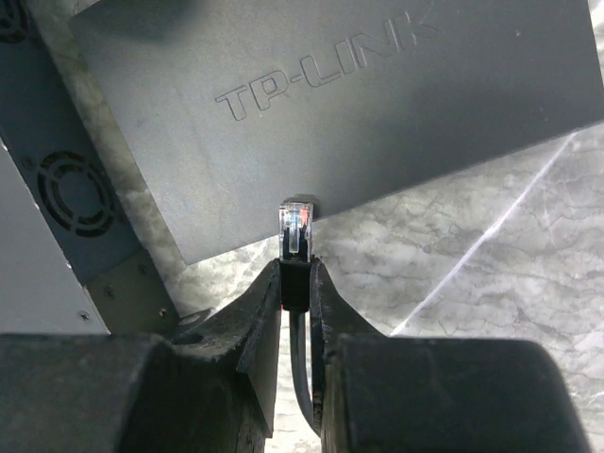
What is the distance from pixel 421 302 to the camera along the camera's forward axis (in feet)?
0.556

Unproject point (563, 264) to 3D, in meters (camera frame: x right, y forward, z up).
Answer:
(0.108, 0.156, -0.017)

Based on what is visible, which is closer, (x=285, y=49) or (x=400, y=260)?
(x=285, y=49)

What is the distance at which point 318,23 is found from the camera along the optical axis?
0.119m

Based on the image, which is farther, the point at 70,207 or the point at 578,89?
the point at 70,207

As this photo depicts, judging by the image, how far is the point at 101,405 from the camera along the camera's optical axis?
3.0cm

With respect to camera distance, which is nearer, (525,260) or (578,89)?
(578,89)

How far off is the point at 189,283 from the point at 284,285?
0.065 m

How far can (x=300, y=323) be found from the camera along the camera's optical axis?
0.477 ft

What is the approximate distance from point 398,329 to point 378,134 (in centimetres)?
9.6

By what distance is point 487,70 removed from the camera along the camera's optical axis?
116mm

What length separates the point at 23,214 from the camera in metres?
0.134

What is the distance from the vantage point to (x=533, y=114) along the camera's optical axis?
118 millimetres

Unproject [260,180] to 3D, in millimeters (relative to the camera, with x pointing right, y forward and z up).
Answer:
(-18, 137, 16)

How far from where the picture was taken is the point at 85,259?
14.5 cm

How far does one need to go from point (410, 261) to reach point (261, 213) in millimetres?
70

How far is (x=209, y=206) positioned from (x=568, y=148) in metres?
0.141
